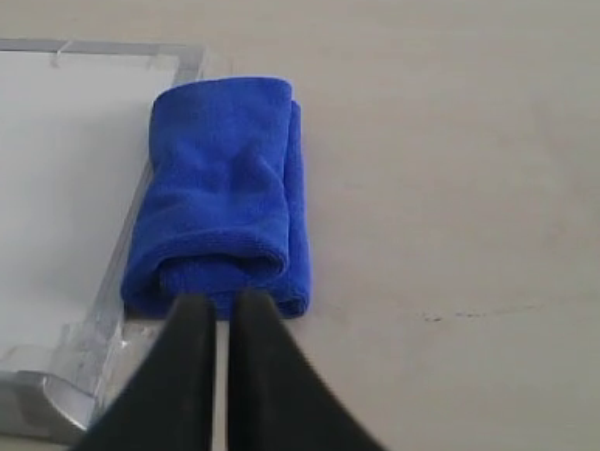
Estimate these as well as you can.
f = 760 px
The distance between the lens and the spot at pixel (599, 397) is 33 cm.
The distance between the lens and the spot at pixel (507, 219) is 41 cm.
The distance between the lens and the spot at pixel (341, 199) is 41 cm.
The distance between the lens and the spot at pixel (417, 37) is 55 cm.
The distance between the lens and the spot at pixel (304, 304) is 35 cm.
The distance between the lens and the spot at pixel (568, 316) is 36 cm.
